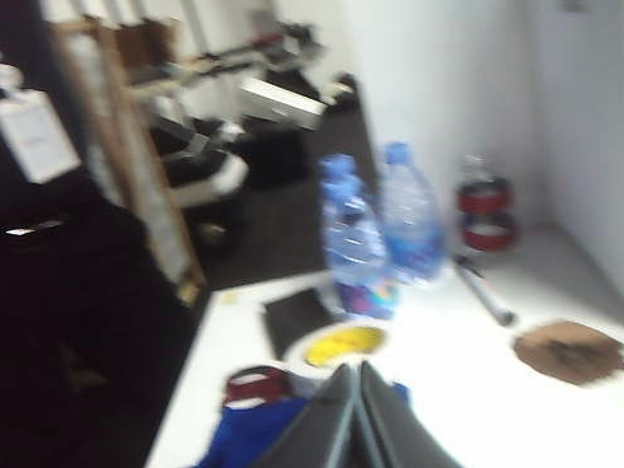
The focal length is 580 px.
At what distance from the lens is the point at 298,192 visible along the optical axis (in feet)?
11.264

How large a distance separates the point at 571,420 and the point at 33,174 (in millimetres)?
738

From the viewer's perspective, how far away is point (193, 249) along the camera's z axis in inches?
111.28

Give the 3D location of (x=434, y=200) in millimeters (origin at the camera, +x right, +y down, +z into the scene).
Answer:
(145, -40, 676)

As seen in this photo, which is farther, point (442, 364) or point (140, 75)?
point (140, 75)

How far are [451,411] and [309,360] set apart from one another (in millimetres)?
141

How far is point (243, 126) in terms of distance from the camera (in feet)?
12.786

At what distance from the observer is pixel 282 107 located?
393.0 centimetres

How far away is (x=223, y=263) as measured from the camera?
2.865 m

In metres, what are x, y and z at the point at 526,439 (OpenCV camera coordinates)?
(0.165, 0.158, 0.435)

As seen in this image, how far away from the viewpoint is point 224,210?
311.5 cm

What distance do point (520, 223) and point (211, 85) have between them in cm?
346.9

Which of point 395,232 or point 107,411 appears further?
point 107,411

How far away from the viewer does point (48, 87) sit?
85.4 centimetres

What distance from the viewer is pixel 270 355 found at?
2.074 ft

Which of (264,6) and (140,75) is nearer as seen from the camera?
(140,75)

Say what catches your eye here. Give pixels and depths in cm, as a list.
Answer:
- tape roll (333,349): 56.6 cm

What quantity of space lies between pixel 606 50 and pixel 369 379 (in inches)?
18.95
